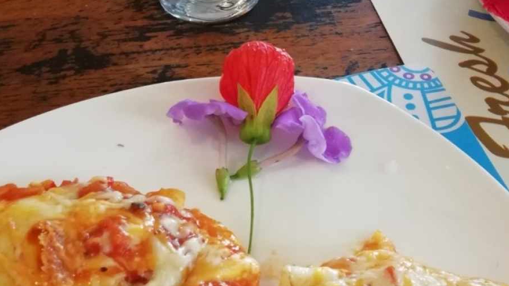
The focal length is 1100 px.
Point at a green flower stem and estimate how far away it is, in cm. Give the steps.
Pixel: (251, 191)
Opposite edges: (249, 252), (251, 144)
Span in the image = √((251 - 249)² + (252 - 144)²) = 108 px
Physical span ≈ 3.7 cm
Distance from the camera = focal length · physical span / span in the image = 1100 · 3.7 / 108 = 37.7 cm
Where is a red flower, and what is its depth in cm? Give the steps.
Pixel: (258, 74)
Opposite edges: (221, 73), (293, 75)
Span in the image = √((293 - 221)² + (75 - 73)²) = 72 px
Physical span ≈ 2.5 cm
Distance from the camera = focal length · physical span / span in the image = 1100 · 2.5 / 72 = 38.2 cm
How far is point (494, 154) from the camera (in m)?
0.41
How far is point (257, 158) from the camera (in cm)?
38.3
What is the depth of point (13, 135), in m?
0.37
